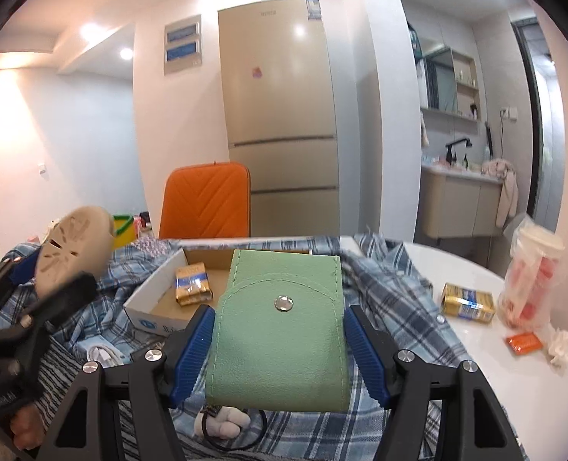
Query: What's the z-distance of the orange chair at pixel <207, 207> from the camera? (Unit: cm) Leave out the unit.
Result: 64.4
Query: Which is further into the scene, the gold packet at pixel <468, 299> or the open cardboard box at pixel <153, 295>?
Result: open cardboard box
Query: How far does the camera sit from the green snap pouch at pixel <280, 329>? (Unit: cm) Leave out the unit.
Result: 11.3
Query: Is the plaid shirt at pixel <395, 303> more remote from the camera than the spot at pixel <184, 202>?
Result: No.
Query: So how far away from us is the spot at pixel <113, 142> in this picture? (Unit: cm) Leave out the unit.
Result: 239.7
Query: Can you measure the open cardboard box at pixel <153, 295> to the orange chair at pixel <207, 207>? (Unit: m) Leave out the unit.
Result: 0.362
